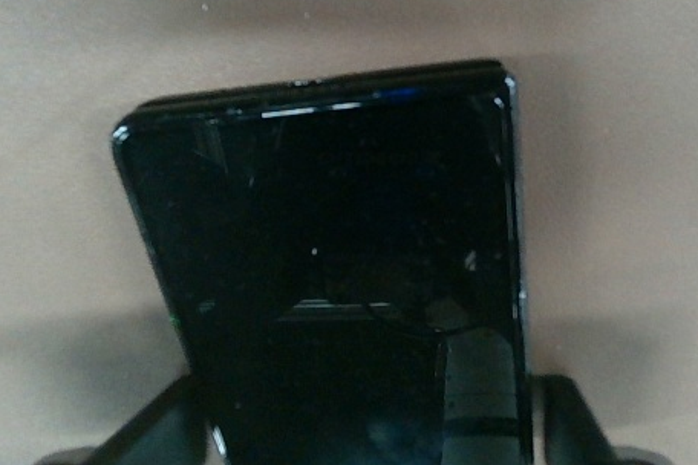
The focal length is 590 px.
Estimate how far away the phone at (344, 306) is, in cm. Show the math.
True span ~ 7.0 cm
Endpoints: (170, 315), (524, 298)
Span in pixels = sqrt((524 - 170)**2 + (315 - 298)**2) = 354 px
Depth = focal length * true span / span in pixels = 590 * 7.0 / 354 = 11.7 cm
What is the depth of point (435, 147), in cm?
10.3
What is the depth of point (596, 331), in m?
0.136
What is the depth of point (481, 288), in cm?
11.5
